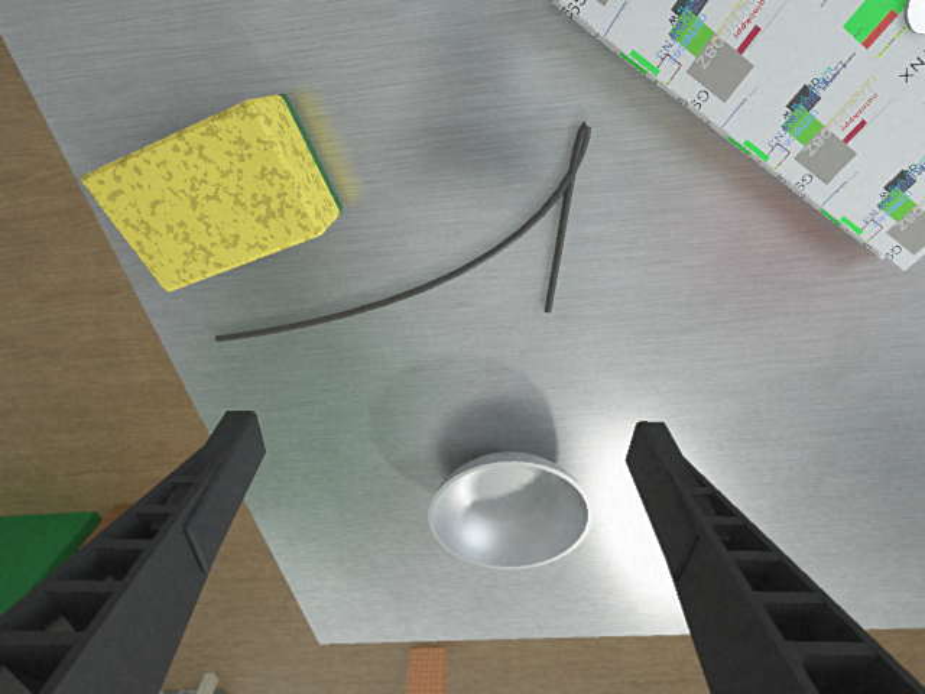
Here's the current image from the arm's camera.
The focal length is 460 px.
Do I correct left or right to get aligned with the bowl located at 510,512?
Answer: Right.
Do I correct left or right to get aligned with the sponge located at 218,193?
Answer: Left.
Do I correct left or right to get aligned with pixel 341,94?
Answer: Left.
